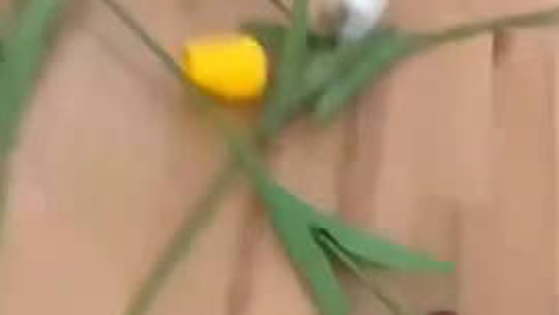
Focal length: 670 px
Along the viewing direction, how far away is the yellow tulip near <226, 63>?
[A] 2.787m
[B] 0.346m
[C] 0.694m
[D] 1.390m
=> B
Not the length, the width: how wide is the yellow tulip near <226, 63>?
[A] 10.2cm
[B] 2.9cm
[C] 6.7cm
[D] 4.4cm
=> D
